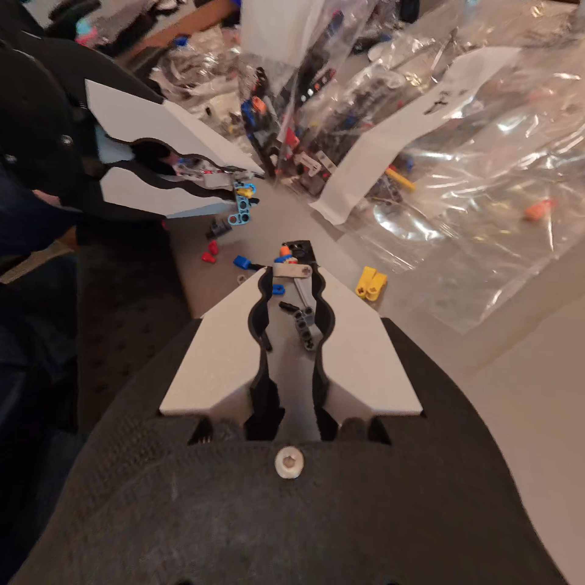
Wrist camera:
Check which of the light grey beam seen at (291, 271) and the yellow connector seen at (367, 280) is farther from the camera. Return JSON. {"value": "yellow connector"}
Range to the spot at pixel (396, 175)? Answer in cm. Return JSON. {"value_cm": 20.2}
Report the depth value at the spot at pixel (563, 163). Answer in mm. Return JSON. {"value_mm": 151}
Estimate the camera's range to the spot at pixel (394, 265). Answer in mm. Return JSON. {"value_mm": 182}
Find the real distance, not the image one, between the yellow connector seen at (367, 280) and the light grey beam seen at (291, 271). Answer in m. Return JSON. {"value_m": 0.063}
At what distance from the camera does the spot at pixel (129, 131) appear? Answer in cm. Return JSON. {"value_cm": 14.4}
